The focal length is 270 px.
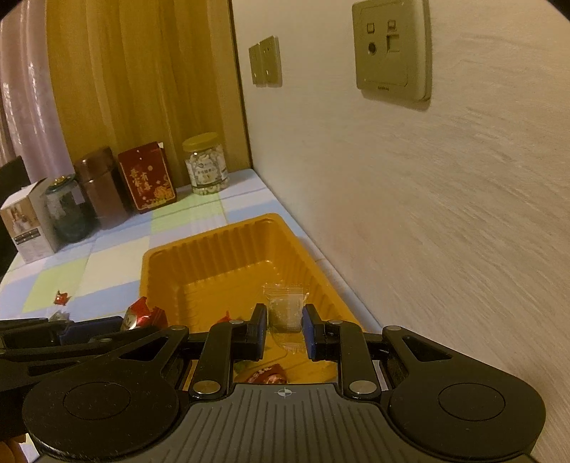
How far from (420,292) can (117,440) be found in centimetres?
23.9

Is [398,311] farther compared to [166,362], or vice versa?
[398,311]

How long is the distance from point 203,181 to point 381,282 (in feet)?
1.622

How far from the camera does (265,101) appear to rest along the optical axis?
470mm

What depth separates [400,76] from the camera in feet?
0.494

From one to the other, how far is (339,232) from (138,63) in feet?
2.057

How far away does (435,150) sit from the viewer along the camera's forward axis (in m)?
0.155

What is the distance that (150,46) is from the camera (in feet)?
1.497

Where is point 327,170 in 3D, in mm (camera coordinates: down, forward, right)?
(-96, 325, 54)

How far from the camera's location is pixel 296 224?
0.500 m

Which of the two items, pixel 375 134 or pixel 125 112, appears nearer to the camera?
pixel 375 134

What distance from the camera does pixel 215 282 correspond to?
0.387 meters

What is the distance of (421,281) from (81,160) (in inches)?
28.30

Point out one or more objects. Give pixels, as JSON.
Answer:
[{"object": "clear-wrapped candy", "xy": [285, 310]}]

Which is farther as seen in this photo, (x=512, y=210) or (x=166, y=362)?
(x=512, y=210)

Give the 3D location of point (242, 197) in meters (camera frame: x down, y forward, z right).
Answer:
(-0.112, 0.601, -0.097)

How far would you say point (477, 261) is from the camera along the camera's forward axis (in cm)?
14.5

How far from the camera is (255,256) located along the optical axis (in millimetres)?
408
